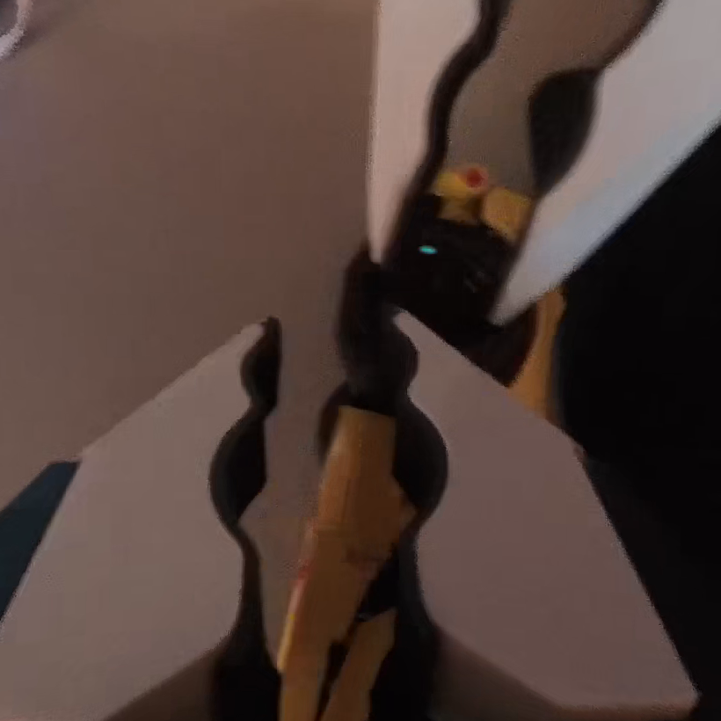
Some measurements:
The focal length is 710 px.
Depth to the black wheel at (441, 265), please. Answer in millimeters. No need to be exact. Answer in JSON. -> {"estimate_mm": 158}
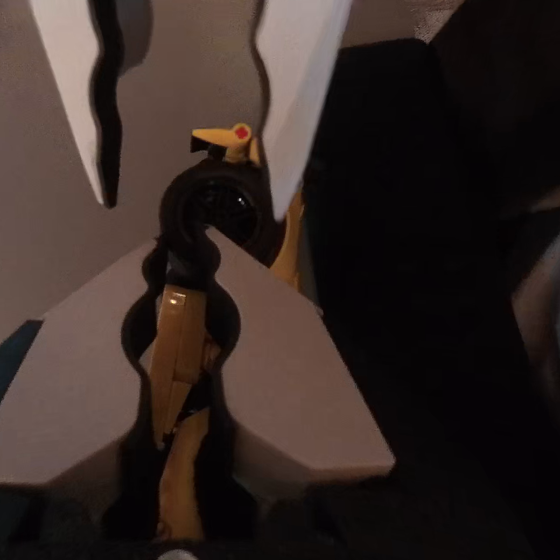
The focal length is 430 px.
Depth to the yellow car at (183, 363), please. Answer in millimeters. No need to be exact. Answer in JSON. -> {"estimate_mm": 136}
